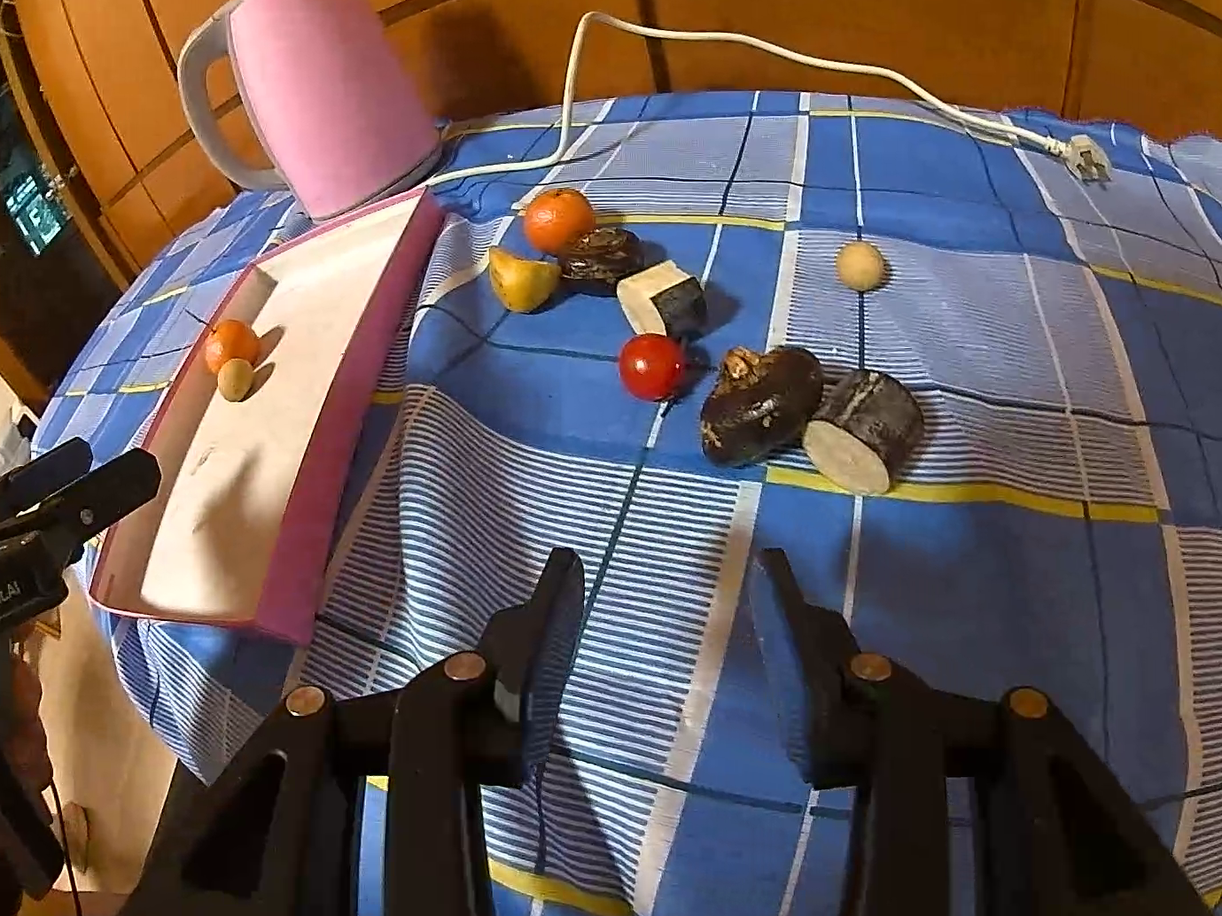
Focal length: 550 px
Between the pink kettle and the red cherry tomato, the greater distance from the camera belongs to the pink kettle.
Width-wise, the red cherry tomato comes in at 1.0 in.
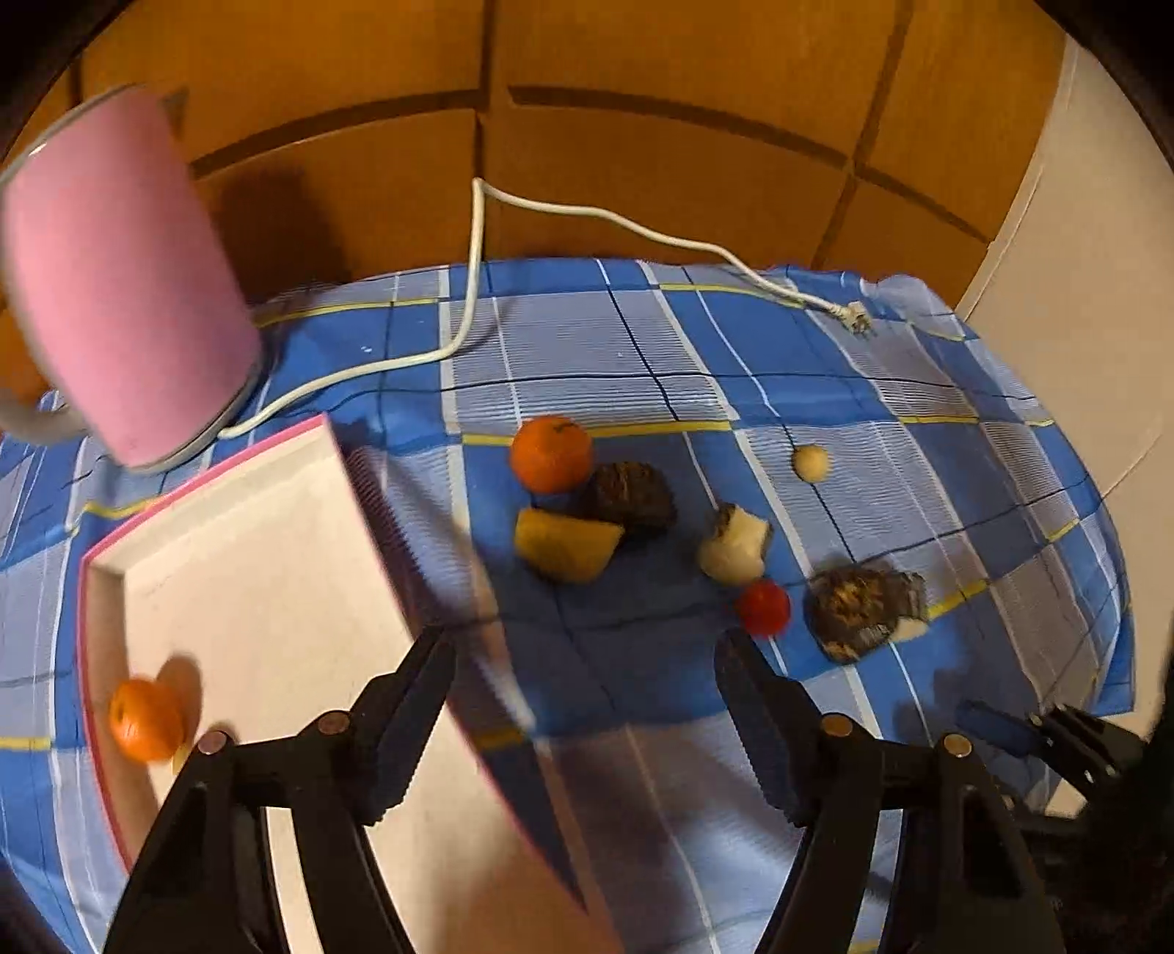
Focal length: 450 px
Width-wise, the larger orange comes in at 1.6 in.
